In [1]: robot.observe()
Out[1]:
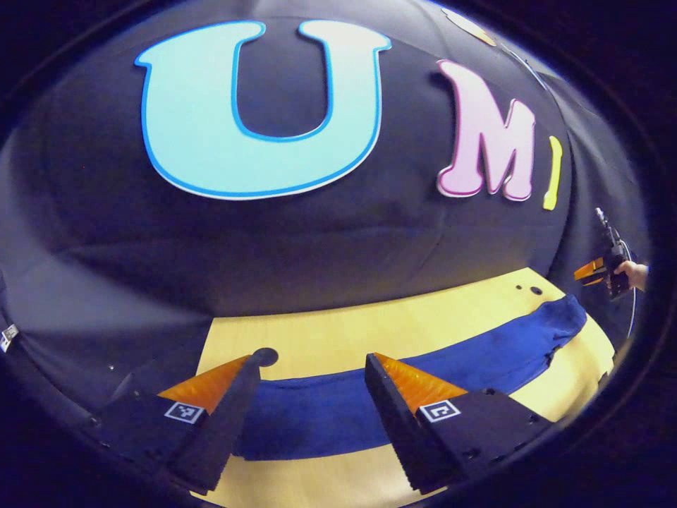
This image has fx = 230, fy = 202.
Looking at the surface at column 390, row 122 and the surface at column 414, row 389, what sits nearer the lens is the surface at column 414, row 389.
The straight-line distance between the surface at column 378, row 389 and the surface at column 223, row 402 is 3.3 inches.
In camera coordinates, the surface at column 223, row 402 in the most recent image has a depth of 2.8 inches.
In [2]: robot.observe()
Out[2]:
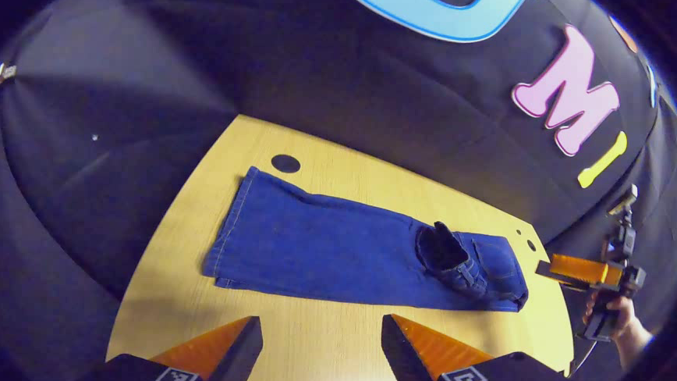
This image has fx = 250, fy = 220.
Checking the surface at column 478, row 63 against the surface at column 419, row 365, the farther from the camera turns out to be the surface at column 478, row 63.
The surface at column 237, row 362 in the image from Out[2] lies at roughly 3.1 inches from the camera.
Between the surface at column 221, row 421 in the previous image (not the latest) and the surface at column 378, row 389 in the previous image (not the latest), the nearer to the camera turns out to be the surface at column 221, row 421 in the previous image (not the latest).
